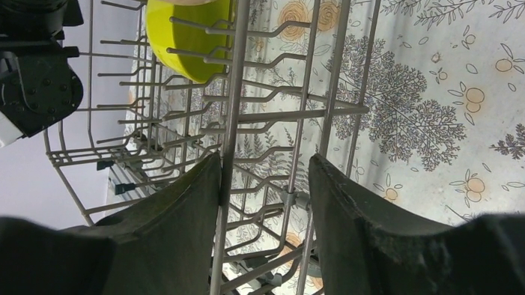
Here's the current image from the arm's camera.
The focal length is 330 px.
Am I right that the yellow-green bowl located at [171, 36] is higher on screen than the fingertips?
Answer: Yes.
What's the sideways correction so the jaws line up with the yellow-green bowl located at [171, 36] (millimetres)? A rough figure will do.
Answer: 79 mm to the left.
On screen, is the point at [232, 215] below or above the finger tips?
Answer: Below.
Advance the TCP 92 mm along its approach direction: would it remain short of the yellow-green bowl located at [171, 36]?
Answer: Yes.
